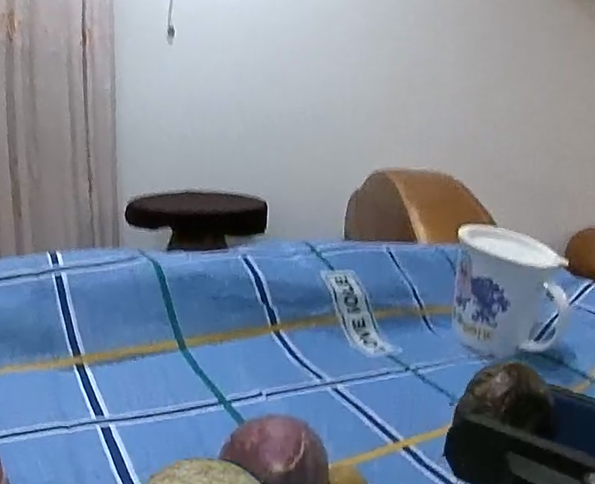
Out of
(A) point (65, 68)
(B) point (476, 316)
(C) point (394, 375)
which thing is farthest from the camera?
(A) point (65, 68)

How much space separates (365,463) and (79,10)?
233.9 cm

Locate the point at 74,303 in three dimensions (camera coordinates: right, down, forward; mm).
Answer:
(-164, 42, 351)

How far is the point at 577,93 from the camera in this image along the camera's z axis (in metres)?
2.609

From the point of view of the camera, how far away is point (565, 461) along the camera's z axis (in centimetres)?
10.6

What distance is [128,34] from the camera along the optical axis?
2.418 metres

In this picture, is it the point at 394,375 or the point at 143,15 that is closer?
the point at 394,375

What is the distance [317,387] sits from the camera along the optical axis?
0.334m

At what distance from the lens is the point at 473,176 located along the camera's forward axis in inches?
105.44

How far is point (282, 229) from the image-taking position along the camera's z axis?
271.8 centimetres

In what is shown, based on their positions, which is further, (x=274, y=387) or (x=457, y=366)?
(x=457, y=366)

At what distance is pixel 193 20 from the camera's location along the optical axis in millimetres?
2447

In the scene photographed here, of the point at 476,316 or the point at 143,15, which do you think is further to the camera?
the point at 143,15

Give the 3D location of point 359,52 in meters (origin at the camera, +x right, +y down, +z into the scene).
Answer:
(0.351, -0.997, 2.540)

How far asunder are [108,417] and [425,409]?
0.204m

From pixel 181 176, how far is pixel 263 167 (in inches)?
16.58

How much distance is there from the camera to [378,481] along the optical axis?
0.794 feet

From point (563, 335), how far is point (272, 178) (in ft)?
7.497

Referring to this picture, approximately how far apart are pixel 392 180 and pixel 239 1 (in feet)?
4.810

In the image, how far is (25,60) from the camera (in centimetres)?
168.3

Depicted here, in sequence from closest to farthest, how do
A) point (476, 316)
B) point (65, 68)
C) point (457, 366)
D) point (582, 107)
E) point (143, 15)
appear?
point (457, 366), point (476, 316), point (65, 68), point (143, 15), point (582, 107)

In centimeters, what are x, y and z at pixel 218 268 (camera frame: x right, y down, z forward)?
(-6.3, 2.1, 40.7)

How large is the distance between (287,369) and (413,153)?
2451 millimetres
